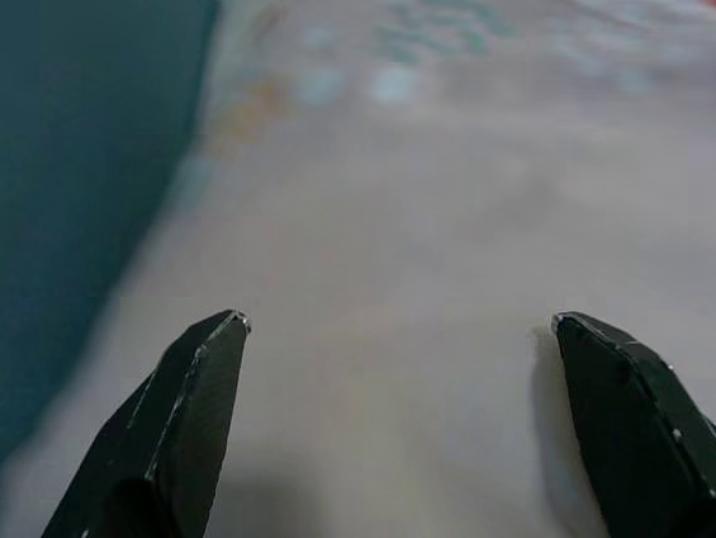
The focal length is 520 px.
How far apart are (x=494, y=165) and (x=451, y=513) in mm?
110

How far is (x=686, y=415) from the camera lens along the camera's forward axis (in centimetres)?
7.3

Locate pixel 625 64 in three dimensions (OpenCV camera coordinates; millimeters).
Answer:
(101, -77, 194)

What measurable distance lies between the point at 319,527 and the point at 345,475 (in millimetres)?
12

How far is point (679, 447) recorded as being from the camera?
6.9cm

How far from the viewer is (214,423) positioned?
8.9cm

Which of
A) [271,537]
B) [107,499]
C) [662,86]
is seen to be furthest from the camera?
[662,86]

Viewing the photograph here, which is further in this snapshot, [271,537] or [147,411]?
[271,537]

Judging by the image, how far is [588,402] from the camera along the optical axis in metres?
0.092

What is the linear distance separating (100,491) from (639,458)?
0.248ft

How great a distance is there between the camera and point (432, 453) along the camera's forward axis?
0.112m

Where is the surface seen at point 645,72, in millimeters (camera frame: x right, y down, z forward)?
(104, -71, 186)

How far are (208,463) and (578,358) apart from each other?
0.069 m

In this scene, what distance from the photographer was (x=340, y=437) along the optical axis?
12.0 cm

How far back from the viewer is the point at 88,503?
0.064 m

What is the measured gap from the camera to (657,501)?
0.235ft

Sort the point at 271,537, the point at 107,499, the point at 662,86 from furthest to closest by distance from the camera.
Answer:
the point at 662,86 > the point at 271,537 > the point at 107,499

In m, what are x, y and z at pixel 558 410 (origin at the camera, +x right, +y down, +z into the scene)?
(0.043, 0.031, 0.111)

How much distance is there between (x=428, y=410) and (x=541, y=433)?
0.98 inches

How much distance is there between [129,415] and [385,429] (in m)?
0.061

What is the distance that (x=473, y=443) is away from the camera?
0.111 metres

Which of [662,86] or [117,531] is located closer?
[117,531]

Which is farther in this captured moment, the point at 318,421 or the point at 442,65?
the point at 442,65
